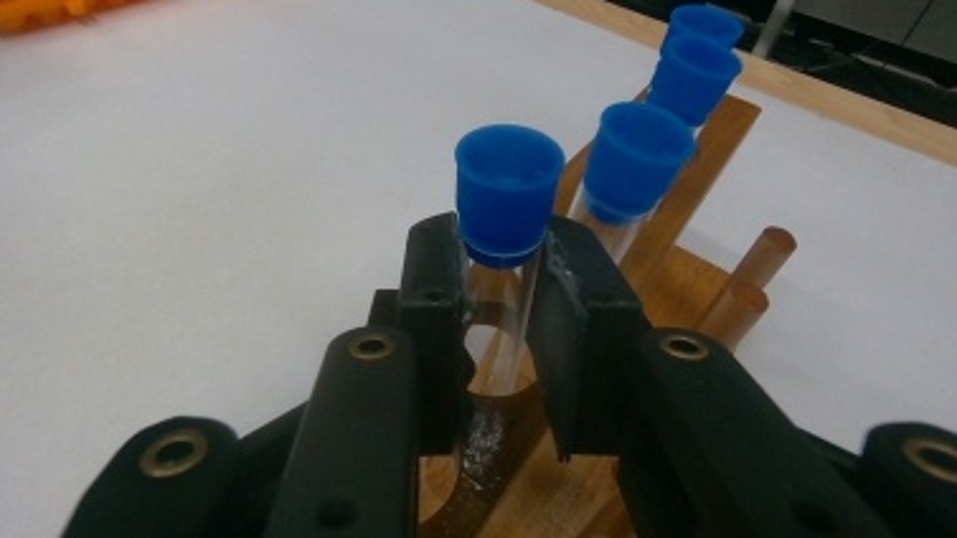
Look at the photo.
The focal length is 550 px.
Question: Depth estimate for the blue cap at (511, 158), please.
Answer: 0.07 meters.

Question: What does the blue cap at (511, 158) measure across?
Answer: 0.01 meters.

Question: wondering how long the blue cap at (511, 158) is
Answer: 0.02 meters.

